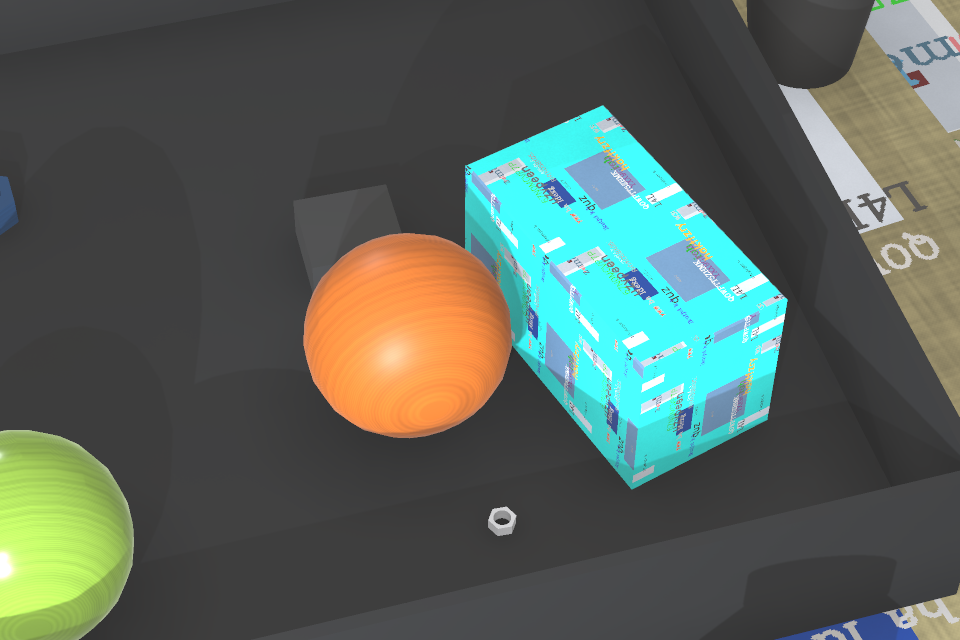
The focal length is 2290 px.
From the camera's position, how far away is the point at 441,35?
1070 mm

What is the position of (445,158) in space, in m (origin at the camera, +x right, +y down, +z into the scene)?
(-0.015, -0.072, 1.017)

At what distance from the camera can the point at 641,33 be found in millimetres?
1072

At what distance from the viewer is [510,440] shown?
0.91 metres

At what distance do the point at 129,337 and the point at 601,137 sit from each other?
21.1cm

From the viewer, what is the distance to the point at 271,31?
1.07m

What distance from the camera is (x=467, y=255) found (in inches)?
34.84

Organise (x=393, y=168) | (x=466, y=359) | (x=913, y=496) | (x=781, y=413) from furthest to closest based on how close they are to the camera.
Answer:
(x=393, y=168)
(x=781, y=413)
(x=466, y=359)
(x=913, y=496)

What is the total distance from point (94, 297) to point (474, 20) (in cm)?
23.6

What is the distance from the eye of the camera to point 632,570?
2.604 ft

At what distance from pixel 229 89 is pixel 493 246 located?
18.9 cm

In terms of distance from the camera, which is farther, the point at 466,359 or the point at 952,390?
the point at 952,390

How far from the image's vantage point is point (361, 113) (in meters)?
1.03

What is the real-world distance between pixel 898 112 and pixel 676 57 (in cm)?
10.4

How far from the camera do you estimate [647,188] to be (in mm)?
902

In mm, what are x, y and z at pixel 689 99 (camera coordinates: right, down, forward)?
(95, -100, 1043)

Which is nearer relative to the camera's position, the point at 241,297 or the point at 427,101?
the point at 241,297
